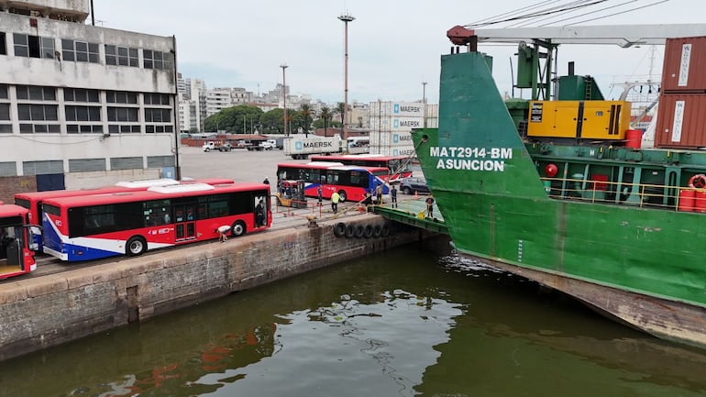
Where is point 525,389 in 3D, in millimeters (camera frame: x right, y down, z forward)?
(4342, 4791, 11961)

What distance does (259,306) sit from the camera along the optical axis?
1708 centimetres

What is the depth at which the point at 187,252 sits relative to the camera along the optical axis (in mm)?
16781

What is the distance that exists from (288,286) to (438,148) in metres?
8.08

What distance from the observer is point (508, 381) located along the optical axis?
1230 cm

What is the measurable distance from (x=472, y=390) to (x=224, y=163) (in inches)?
1851

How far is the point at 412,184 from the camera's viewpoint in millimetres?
32688

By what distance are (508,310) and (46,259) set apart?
52.1ft

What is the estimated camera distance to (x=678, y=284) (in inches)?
544

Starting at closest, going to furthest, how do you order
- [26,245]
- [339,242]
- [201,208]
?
[26,245] → [201,208] → [339,242]

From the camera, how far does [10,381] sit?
460 inches

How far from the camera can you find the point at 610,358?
1339cm

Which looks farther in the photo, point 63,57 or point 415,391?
point 63,57

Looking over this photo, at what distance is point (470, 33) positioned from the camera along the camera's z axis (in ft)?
59.9

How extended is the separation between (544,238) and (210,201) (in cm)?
1220

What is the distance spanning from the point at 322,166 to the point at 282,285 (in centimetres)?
1182

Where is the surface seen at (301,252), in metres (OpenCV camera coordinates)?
(-2.24, 2.34, 20.58)

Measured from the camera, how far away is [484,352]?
1387cm

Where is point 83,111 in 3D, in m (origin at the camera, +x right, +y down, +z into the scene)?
(-14.67, -4.75, 25.95)

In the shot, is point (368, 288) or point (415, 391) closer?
point (415, 391)

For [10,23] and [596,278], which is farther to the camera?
[10,23]

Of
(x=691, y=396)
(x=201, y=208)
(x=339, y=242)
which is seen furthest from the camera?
(x=339, y=242)

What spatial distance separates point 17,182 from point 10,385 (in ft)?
53.8
